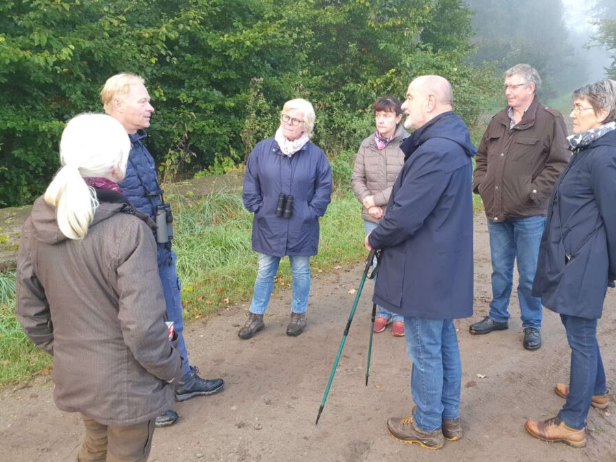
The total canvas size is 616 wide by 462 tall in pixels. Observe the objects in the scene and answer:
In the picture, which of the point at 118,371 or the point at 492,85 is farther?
the point at 492,85

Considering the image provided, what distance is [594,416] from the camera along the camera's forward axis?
133 inches

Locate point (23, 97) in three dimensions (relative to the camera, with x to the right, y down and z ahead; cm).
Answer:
(-406, -191, 777)

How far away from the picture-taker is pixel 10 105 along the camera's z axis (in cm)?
753

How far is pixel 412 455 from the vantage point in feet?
10.1

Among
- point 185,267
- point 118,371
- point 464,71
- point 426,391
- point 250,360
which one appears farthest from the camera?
point 464,71

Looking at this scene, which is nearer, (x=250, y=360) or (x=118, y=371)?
(x=118, y=371)

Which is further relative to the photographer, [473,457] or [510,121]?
[510,121]

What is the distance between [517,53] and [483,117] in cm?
2367

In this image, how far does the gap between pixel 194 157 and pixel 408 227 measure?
8.50 metres

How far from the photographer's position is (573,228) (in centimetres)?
307

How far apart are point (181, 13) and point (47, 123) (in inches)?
136

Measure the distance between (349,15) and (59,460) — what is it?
11.7 meters

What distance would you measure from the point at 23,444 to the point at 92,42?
19.7 ft

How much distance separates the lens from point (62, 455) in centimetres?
321

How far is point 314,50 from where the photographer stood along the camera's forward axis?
13.1 metres

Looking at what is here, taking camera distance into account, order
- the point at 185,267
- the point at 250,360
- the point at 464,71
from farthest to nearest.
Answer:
the point at 464,71, the point at 185,267, the point at 250,360

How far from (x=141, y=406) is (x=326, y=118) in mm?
9385

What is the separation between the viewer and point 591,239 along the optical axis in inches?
118

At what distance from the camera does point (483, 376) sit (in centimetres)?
395

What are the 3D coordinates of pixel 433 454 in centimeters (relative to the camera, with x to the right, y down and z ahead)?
(74, 132, 308)

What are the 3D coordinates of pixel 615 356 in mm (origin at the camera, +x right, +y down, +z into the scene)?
(2480, 1015, 4154)

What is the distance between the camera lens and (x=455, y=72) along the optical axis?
1290 cm
